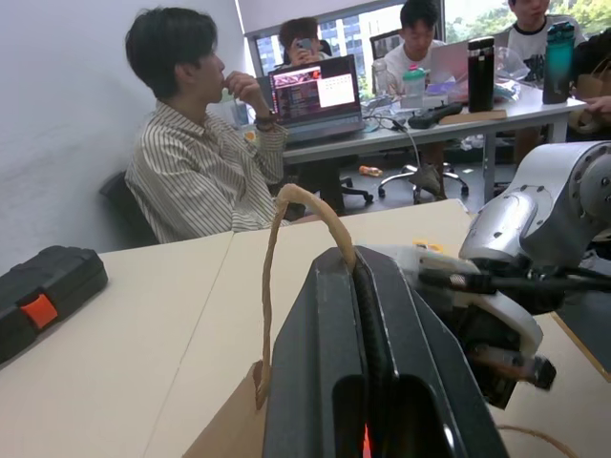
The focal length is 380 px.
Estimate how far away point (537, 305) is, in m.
0.21
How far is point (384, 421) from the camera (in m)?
0.06
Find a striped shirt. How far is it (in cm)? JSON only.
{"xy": [198, 180], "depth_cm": 88.7}
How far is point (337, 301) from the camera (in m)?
0.07
